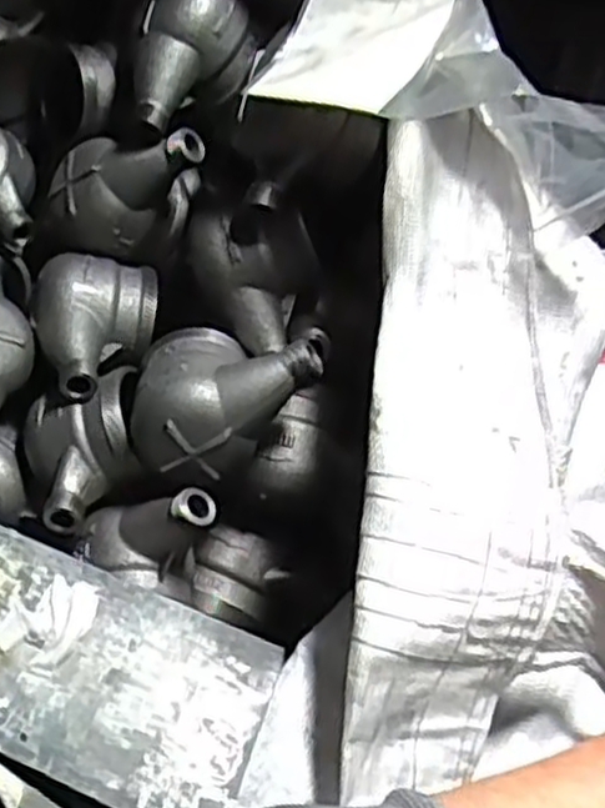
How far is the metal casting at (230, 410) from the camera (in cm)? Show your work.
Edges: (140, 373), (322, 373)
Actual size ≈ 11.9 cm
Size in the image = 322 - 140 = 182 px
Focal length ≈ 930 px
Depth = focal length * actual size / size in the image = 930 * 11.9 / 182 = 60.8 cm
